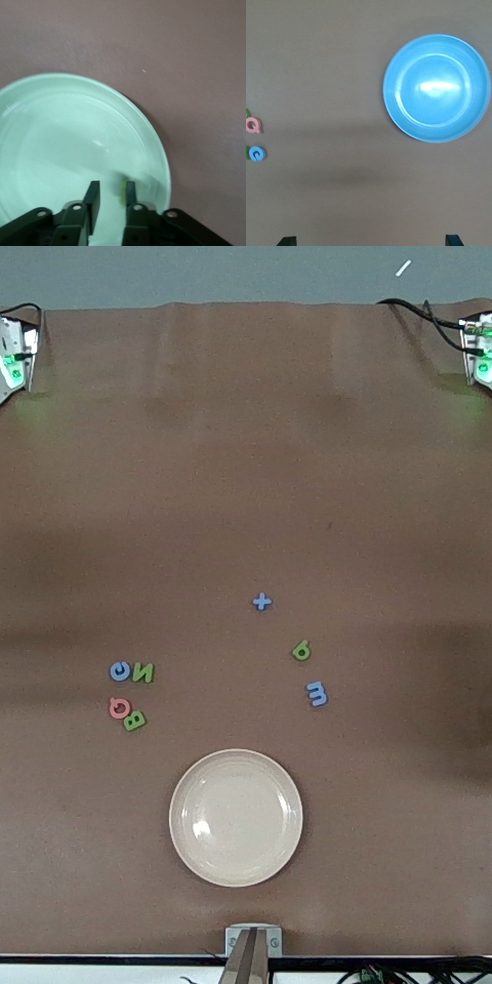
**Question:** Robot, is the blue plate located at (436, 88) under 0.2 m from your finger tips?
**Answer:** no

